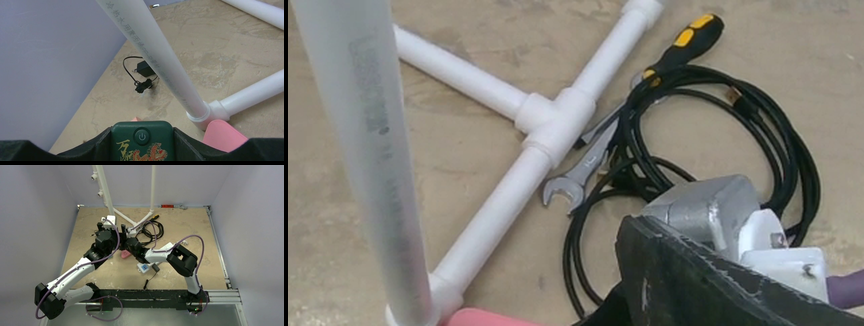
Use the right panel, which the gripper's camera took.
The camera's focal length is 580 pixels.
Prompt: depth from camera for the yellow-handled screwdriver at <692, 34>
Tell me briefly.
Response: Depth: 542 mm.

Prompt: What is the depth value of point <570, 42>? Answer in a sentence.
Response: The depth is 549 mm.

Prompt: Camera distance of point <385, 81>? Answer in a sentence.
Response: It's 159 mm away.

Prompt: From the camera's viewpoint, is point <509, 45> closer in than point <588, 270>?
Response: Nope

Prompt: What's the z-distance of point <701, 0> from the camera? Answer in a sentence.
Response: I'd estimate 609 mm.

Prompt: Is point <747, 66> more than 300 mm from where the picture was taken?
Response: Yep

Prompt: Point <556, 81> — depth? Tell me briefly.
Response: 520 mm or so.

